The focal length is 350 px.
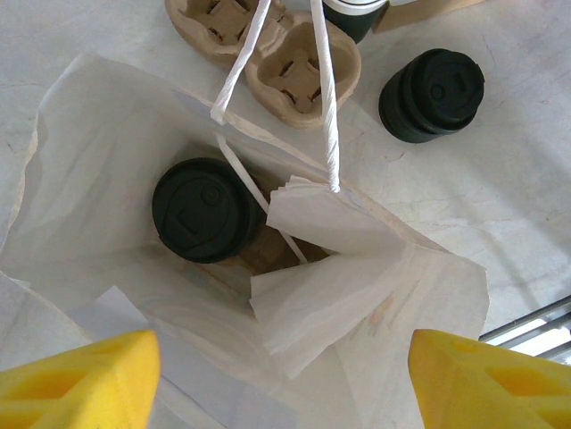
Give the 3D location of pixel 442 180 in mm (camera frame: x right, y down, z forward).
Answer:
(195, -42, 421)

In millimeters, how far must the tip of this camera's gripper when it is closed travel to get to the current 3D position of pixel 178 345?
130

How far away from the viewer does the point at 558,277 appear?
1.365 ft

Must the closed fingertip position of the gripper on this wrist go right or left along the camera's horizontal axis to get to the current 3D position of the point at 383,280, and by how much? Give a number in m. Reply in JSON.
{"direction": "right", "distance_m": 0.059}

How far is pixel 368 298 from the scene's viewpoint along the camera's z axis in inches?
7.96

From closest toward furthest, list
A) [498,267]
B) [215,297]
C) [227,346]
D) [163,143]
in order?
1. [227,346]
2. [163,143]
3. [215,297]
4. [498,267]

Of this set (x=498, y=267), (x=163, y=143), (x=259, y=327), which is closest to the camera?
(x=163, y=143)

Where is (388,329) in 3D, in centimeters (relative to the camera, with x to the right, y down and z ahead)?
(7.0, 7.4, 22.6)

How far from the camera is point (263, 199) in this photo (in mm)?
299

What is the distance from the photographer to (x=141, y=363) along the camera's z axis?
8.3cm

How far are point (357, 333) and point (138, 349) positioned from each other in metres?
0.246

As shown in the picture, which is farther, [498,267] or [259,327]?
[498,267]

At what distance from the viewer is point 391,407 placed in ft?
0.594

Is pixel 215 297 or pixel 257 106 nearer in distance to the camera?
pixel 215 297

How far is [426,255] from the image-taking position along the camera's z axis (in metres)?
0.208

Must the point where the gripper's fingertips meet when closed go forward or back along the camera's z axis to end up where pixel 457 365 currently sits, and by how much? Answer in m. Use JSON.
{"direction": "back", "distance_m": 0.023}

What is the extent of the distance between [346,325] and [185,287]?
16.1 cm

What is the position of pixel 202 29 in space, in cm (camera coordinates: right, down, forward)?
(-8.0, -19.2, 36.0)

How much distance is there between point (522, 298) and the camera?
41.6 cm

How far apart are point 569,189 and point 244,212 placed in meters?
0.402

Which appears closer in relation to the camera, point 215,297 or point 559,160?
point 215,297

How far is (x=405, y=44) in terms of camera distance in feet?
1.400

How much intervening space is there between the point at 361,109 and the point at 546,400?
15.88 inches

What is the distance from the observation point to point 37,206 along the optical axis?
0.573 feet

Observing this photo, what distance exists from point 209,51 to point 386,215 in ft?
0.948

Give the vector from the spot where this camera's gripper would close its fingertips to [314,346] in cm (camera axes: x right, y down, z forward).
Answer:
(1.9, 3.9, 10.6)

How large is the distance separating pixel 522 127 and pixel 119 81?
45.0 cm
